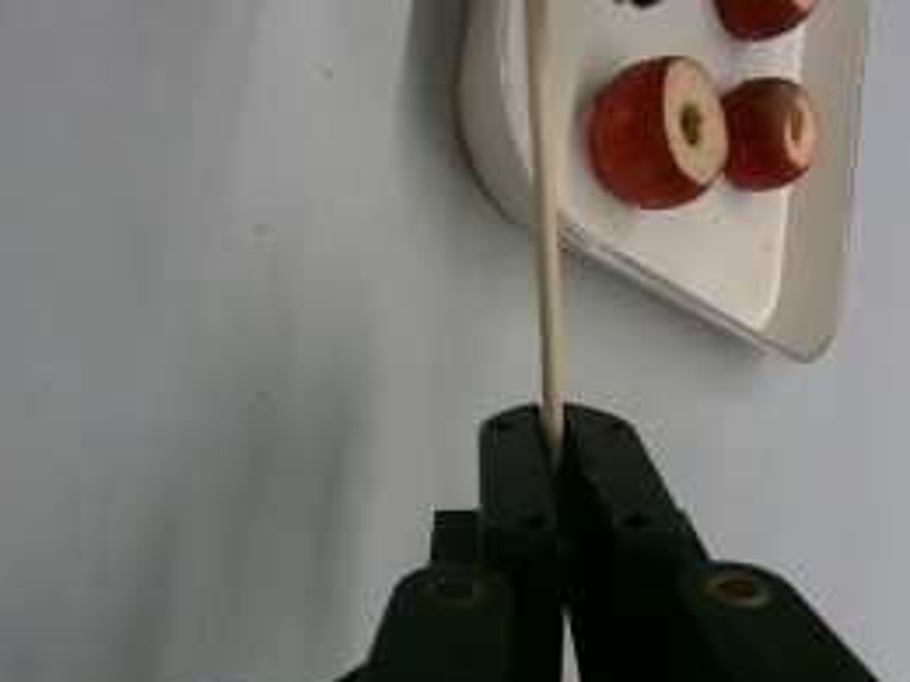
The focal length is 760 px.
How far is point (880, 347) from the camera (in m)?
0.305
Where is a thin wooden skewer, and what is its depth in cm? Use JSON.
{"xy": [554, 424], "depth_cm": 9.6}
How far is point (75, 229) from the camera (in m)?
0.097
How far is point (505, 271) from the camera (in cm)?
15.3
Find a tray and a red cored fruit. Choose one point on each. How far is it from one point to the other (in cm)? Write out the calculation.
Tray: at (736, 253), depth ≈ 21.3 cm
Red cored fruit: at (659, 145), depth ≈ 15.3 cm
Difference in the image plane ≈ 3.7 cm
Depth difference = 21.3 − 15.3 = 6.0 cm
Total distance = √(difference in the image plane² + depth difference²) = √(3.7² + 6.0²) = 7.0 cm
